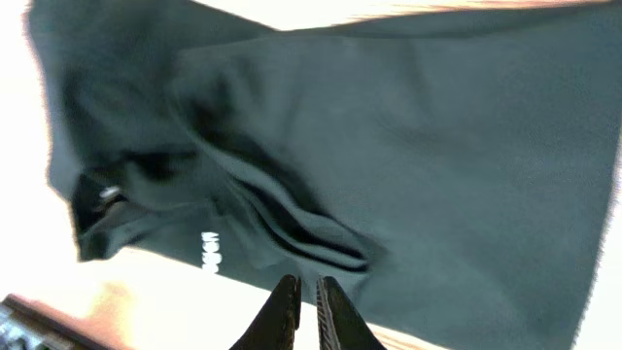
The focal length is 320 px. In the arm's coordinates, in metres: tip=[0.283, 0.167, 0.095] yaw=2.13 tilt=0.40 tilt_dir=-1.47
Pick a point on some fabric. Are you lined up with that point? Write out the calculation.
Fabric: pixel (381, 151)
Going straight down, the gripper lands at: (370, 193)
Error right in the image ≈ 0.004 m
Error up in the image ≈ 0.025 m
Image right, in the arm's axes = (cos(yaw), sin(yaw)) = (cos(2.13), sin(2.13)) = (-0.531, 0.848)
Image up, in the arm's axes = (-sin(yaw), cos(yaw)) = (-0.848, -0.531)
Move = error right × image right + error up × image up = 0.004 × (-0.531, 0.848) + 0.025 × (-0.848, -0.531) = (-0.023, -0.010) m
New position = tip + move = (0.283, 0.167) + (-0.023, -0.010) = (0.260, 0.157) m
Length of the move = √((-0.023)² + (-0.010)²) = 0.025 m
Lined up (within 0.02 m)? 0.025 ≥ 0.02, so no
